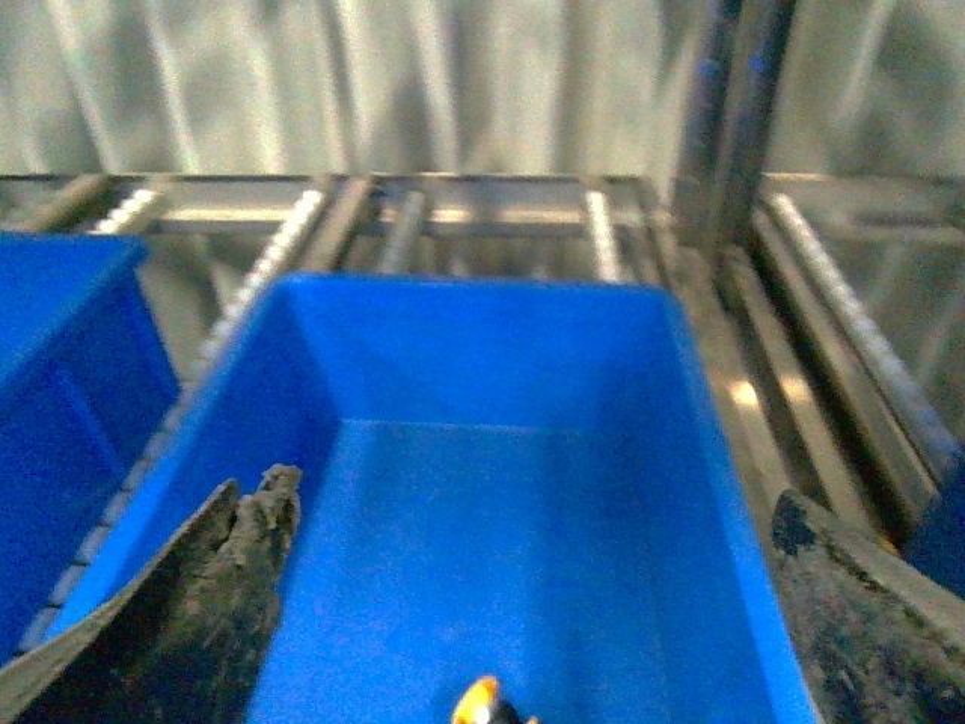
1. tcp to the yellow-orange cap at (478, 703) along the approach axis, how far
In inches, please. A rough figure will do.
6
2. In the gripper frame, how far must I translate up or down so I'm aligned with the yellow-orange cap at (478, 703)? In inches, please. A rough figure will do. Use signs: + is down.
12
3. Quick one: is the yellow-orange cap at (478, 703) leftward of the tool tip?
Yes
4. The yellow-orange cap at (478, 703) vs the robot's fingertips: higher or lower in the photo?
Lower
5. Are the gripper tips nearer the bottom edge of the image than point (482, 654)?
No
